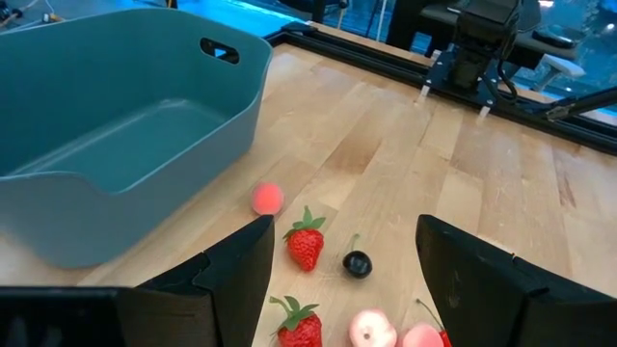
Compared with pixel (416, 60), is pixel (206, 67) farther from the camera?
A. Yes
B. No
B
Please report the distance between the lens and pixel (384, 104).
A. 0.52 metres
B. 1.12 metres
A
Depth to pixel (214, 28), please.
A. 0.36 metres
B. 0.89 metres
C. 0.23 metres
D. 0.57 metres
A
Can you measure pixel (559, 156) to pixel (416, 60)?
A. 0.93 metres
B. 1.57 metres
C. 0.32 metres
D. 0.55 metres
C
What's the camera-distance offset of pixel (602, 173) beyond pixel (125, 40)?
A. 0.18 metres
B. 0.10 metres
B
